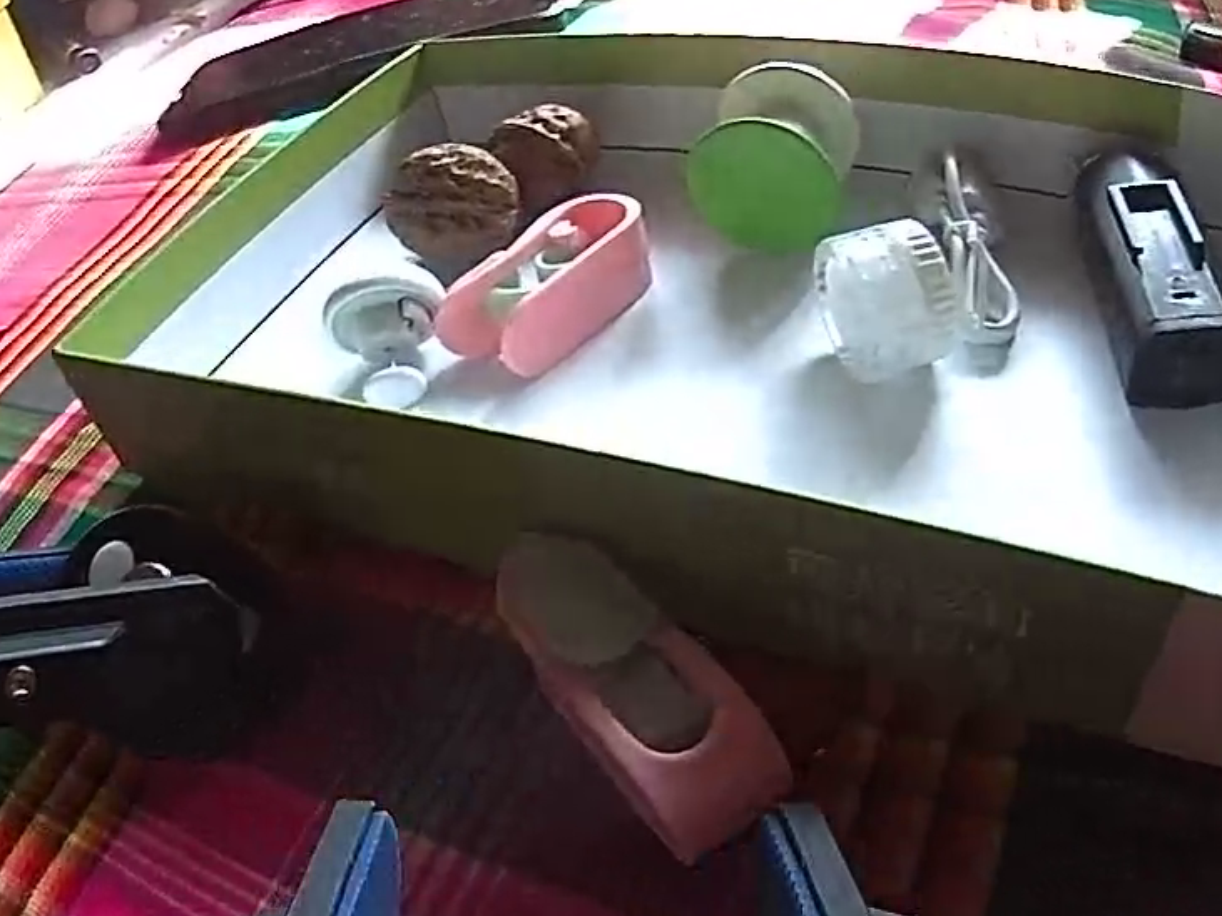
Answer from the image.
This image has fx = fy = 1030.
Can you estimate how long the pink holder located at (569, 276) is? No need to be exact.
2 inches

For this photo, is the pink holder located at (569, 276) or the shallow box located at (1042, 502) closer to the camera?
the shallow box

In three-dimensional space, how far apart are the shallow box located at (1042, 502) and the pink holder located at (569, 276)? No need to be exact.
4 inches

